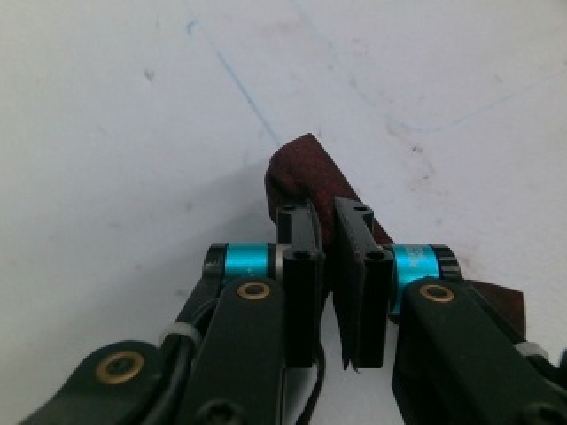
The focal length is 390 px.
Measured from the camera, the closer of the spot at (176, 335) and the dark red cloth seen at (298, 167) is the spot at (176, 335).
